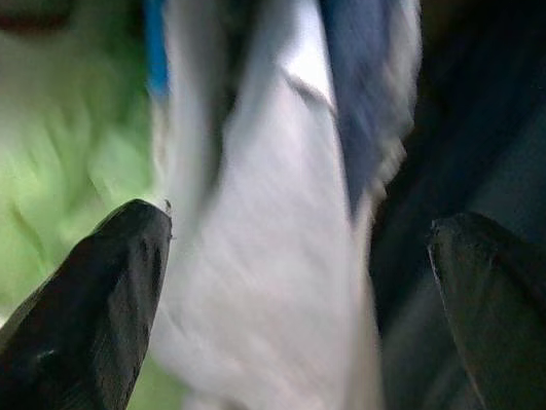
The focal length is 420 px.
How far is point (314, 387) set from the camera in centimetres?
17.6

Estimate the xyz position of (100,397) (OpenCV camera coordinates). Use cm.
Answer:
(-2.7, 3.0, 6.4)

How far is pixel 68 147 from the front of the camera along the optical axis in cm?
25.2

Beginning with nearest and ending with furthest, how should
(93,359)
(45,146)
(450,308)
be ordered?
1. (93,359)
2. (450,308)
3. (45,146)

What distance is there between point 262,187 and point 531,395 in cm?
9.9

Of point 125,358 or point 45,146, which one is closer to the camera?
point 125,358

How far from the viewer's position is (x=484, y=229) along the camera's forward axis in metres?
0.086

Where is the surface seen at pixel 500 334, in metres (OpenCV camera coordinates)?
(0.041, 0.023, 0.075)

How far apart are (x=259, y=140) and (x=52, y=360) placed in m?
0.102

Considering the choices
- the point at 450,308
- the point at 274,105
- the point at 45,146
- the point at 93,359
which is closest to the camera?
the point at 93,359

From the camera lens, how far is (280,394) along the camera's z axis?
0.175 m

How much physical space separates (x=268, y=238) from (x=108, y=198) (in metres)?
0.132

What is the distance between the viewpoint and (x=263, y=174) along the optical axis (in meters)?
0.146

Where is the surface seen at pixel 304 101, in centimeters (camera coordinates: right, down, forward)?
(1.0, -3.3, 13.5)

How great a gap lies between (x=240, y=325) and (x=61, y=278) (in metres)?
0.109

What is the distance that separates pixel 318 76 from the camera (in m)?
0.132

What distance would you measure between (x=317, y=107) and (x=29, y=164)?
0.623 feet

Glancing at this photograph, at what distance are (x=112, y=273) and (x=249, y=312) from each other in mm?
103

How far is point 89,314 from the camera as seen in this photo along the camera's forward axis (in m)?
0.060

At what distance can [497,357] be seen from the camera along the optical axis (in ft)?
0.251

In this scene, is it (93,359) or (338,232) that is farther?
(338,232)

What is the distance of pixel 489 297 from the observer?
0.255 feet
